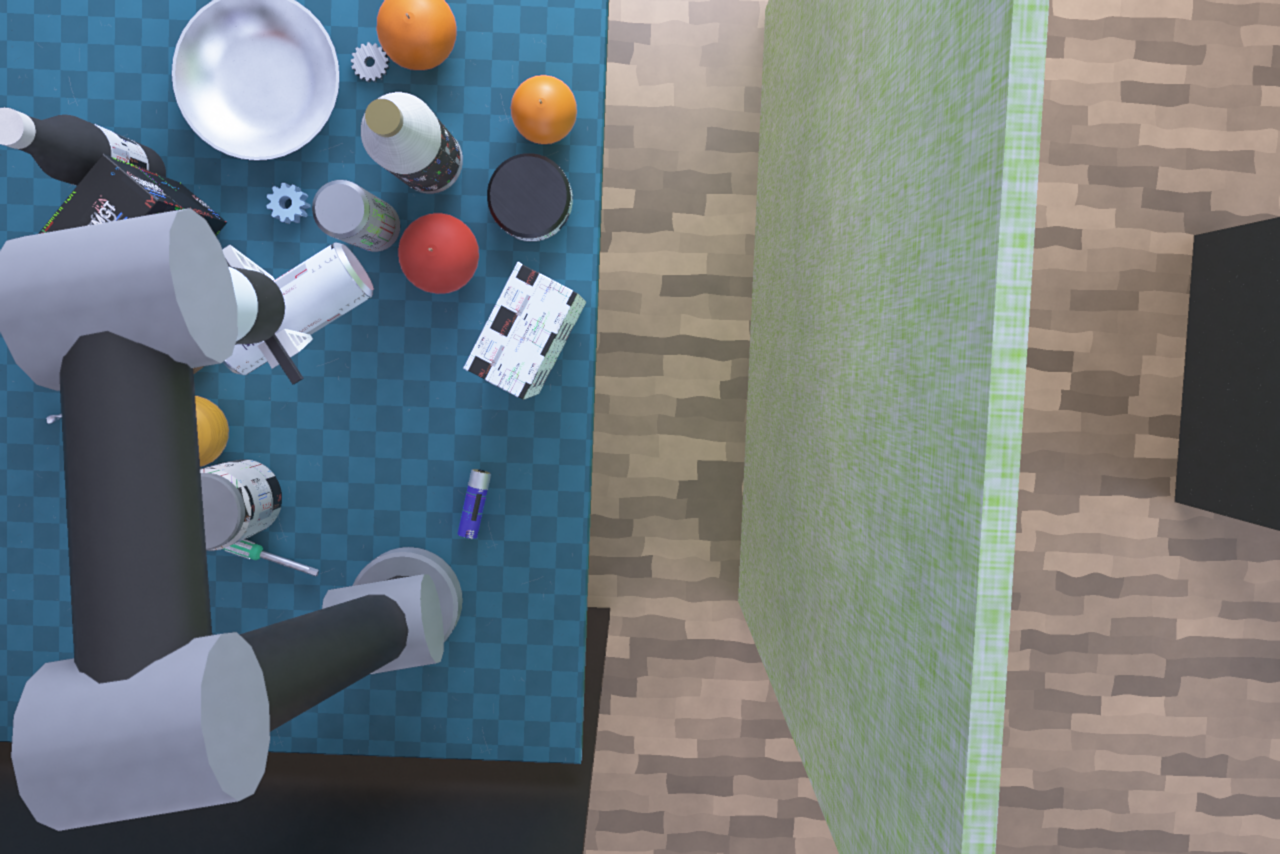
Input: depth of the bowl at (255, 76)
Output: 109.8 centimeters
Input: What's the depth of the gear at (363, 58) in this frame?
Output: 109.3 centimeters
Input: Camera distance of the surface at (159, 828)?
Output: 103.1 centimeters
Input: How far do you reckon the surface at (1007, 53) is from the gear at (363, 58)?
Output: 71.1 centimeters
Input: Which is the far one, the surface at (893, 27) or the battery at (474, 503)?
Output: the battery at (474, 503)
Input: What distance is there between the battery at (474, 503) and the bowl at (255, 76)?
Output: 49.3 centimeters
Input: What's the 3D distance the surface at (260, 74) to the surface at (173, 813)?
Output: 75.1 centimeters
Input: For the surface at (128, 671) and the surface at (173, 813), which is farther from the camera?
Output: the surface at (173, 813)
